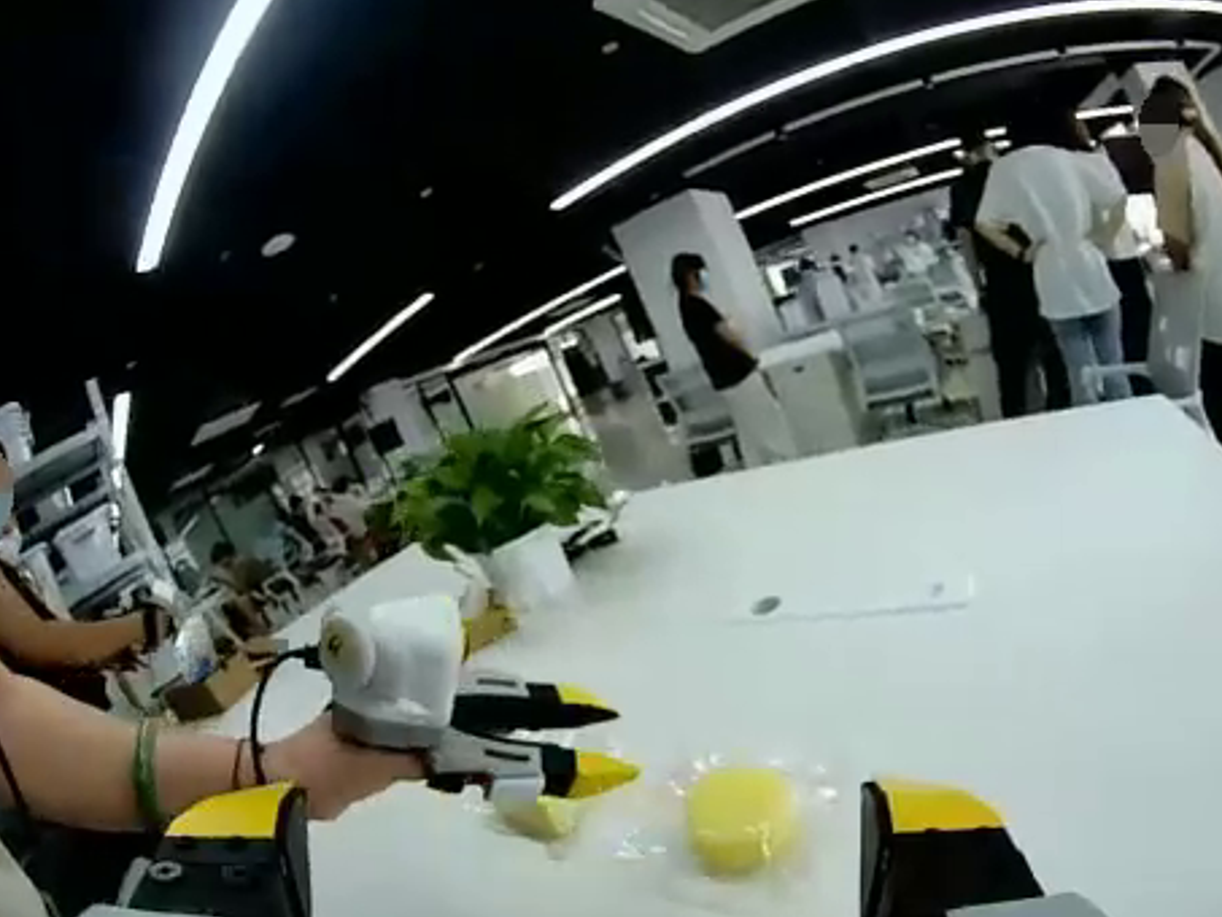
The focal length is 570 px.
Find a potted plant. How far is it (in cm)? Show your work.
Position in the image: (500, 486)
Edge pixels: (473, 554), (557, 423)
Size in pixels = sqrt((557 - 473)**2 + (554 - 423)**2) = 156 px
True size ~ 26.6 cm
Distance from the camera = focal length * true size / size in pixels = 570 * 26.6 / 156 = 97.2 cm
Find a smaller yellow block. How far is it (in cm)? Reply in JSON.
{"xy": [540, 815], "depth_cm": 44.7}
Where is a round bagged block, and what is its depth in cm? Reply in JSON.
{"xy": [737, 818], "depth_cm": 34.5}
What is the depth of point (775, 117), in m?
3.797
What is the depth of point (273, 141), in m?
1.936
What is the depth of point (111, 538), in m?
1.802
